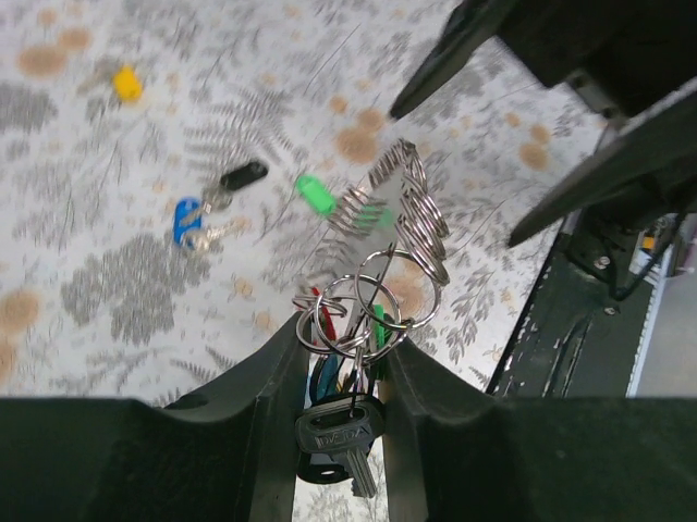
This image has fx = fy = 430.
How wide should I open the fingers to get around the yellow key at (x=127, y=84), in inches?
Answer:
1.0 inches
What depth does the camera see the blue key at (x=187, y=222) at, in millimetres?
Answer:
367 millimetres
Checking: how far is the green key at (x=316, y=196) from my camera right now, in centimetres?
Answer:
40.8 centimetres
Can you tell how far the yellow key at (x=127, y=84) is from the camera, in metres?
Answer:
0.404 metres
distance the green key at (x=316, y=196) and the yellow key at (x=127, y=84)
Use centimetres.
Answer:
21.2 centimetres
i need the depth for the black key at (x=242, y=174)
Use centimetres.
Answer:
39.8 centimetres
